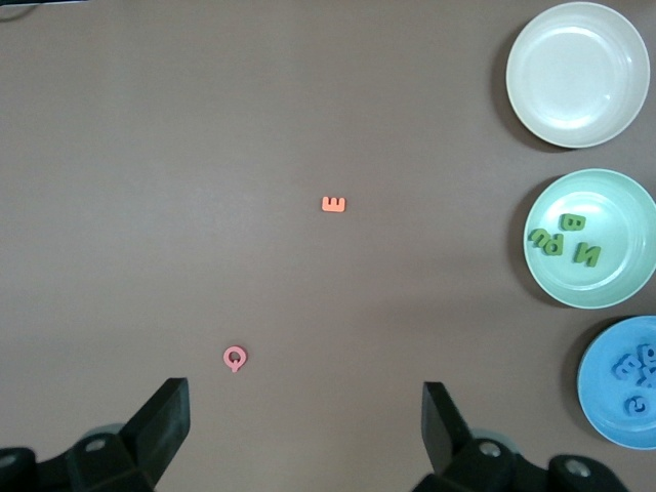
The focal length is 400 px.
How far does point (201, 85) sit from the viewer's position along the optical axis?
57.2 centimetres

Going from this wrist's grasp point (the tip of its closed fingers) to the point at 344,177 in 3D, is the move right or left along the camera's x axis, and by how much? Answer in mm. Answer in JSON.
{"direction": "right", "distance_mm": 30}

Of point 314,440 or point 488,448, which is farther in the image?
point 314,440

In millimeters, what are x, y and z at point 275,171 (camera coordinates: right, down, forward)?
(-81, -115, 579)

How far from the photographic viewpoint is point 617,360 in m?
0.584

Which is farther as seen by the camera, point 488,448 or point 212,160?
point 212,160

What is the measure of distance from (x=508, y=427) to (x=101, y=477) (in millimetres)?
641

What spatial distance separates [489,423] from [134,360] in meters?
0.544

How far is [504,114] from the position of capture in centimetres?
57.3

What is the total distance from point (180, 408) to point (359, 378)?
1.577 feet

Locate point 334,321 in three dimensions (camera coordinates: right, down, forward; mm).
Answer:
(5, 105, 590)

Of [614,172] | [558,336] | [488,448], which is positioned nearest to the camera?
[488,448]

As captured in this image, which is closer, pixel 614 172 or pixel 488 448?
pixel 488 448

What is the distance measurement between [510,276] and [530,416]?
0.217m

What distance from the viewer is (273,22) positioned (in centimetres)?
56.7

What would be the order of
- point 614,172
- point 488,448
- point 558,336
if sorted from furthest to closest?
point 558,336, point 614,172, point 488,448

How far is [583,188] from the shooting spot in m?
0.569

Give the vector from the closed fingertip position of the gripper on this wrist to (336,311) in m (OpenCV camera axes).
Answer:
(0.019, 0.027, 0.425)

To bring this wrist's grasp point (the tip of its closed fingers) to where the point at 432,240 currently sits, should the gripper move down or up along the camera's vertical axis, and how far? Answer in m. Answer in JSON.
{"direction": "up", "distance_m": 0.077}

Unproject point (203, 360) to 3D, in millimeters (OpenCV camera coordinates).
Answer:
(-192, 165, 594)

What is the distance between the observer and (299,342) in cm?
59.2

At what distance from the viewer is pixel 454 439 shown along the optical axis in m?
0.114

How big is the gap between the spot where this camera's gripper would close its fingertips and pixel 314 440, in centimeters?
49.1

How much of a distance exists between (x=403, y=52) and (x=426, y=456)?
23.65 inches

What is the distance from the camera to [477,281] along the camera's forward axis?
586 mm

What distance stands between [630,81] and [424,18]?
0.305 m

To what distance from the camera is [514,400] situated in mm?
595
